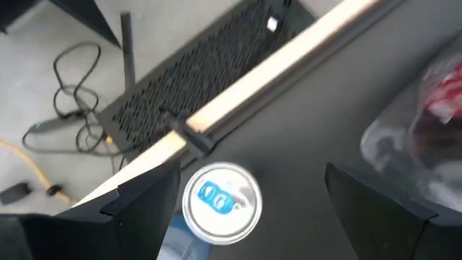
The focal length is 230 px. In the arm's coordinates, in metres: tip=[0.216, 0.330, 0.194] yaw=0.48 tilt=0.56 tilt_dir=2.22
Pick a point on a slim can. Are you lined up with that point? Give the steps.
Slim can: pixel (220, 200)
Where the gripper would land: (256, 175)
Error right in the image ≈ -0.023 m
Error up in the image ≈ -0.016 m
Image right, in the arm's axes = (cos(yaw), sin(yaw)) = (cos(0.48), sin(0.48)) = (0.887, 0.462)
Image up, in the arm's axes = (-sin(yaw), cos(yaw)) = (-0.462, 0.887)
Move = error right × image right + error up × image up = -0.023 × (0.887, 0.462) + (-0.016) × (-0.462, 0.887) = (-0.013, -0.025) m
Goal = tip + move = (0.216, 0.330) + (-0.013, -0.025) = (0.203, 0.305) m
Distance to move = √((-0.013)² + (-0.025)²) = 0.028 m
Lined up (within 0.02 m)? 0.028 ≥ 0.02, so no
